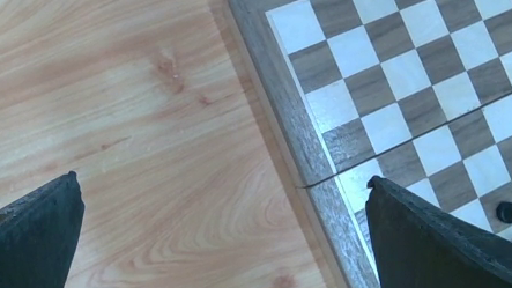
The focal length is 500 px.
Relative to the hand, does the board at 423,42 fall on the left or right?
right

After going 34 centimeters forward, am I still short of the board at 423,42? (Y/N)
N

